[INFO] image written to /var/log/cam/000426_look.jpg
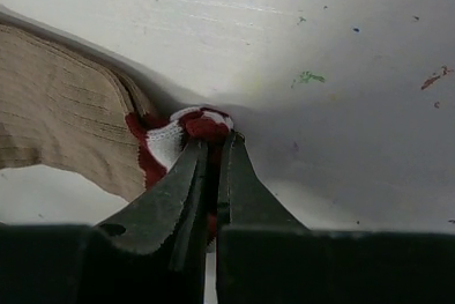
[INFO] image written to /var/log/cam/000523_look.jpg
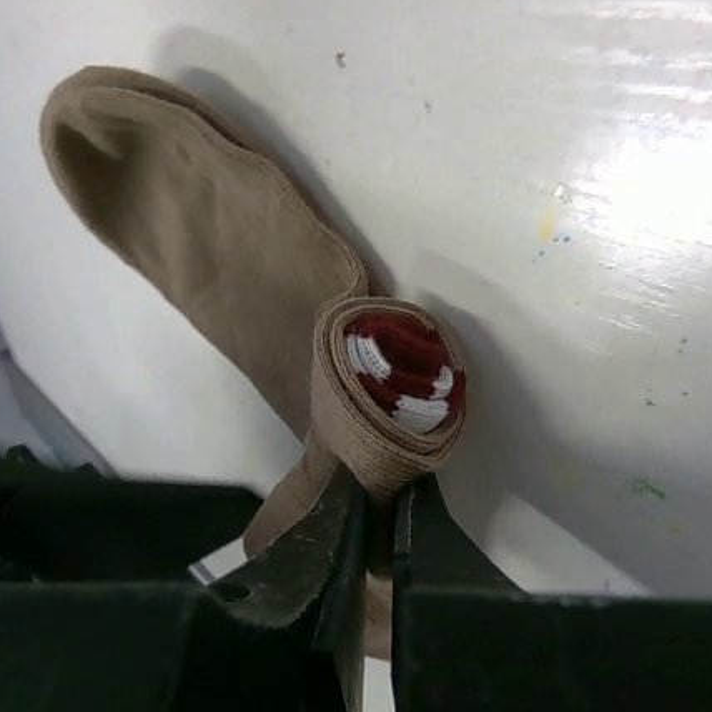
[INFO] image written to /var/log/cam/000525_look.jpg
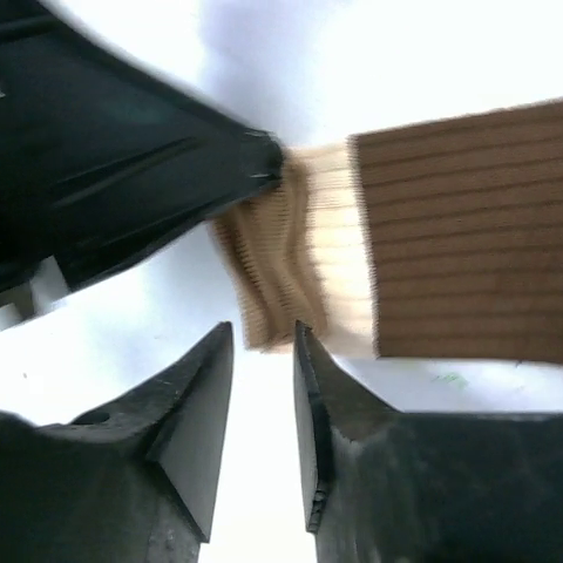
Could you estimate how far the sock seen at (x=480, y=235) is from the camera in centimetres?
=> 13.9 centimetres
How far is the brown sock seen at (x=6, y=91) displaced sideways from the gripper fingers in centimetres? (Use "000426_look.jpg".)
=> left by 8.7 centimetres
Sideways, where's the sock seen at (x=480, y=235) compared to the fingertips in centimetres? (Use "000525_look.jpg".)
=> right by 6.6 centimetres
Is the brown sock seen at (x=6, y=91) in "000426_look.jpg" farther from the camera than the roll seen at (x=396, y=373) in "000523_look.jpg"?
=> yes
